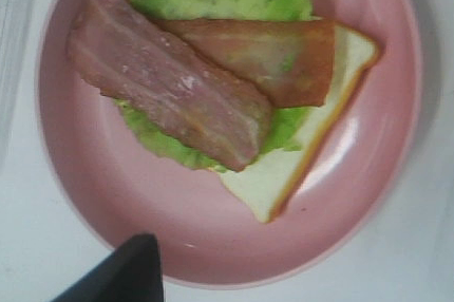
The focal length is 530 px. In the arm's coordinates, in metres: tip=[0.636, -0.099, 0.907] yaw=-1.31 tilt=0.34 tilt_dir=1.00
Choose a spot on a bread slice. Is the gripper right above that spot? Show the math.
Bread slice: at (264, 186)
Going straight down, the gripper lands at: (363, 153)
Offset right in the picture ≈ -0.050 m
Offset up in the picture ≈ -0.017 m
Picture right, in the arm's axes = (cos(yaw), sin(yaw)) = (cos(-1.31), sin(-1.31)) = (0.258, -0.966)
Picture up, in the arm's axes = (-sin(yaw), cos(yaw)) = (0.966, 0.258)
Move = offset right · picture right + offset up · picture up = -0.050 · (0.258, -0.966) + (-0.017) · (0.966, 0.258) = (-0.029, 0.044) m
Target = tip + move = (0.636, -0.099) + (-0.029, 0.044) = (0.607, -0.055) m
Length of the move = √((-0.029)² + 0.044²) = 0.053 m
Lined up (within 0.02 m)? 0.053 ≥ 0.02, so no
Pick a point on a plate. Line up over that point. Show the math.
Plate: at (126, 191)
Going straight down, the gripper lands at: (363, 153)
Offset right in the picture ≈ -0.136 m
Offset up in the picture ≈ -0.029 m
Picture right, in the arm's axes = (cos(yaw), sin(yaw)) = (cos(-1.31), sin(-1.31)) = (0.258, -0.966)
Picture up, in the arm's axes = (-sin(yaw), cos(yaw)) = (0.966, 0.258)
Move = offset right · picture right + offset up · picture up = -0.136 · (0.258, -0.966) + (-0.029) · (0.966, 0.258) = (-0.063, 0.124) m
Target = tip + move = (0.636, -0.099) + (-0.063, 0.124) = (0.573, 0.025) m
Length of the move = √((-0.063)² + 0.124²) = 0.139 m
Lined up before moving (within 0.02 m)? 0.139 ≥ 0.02, so no
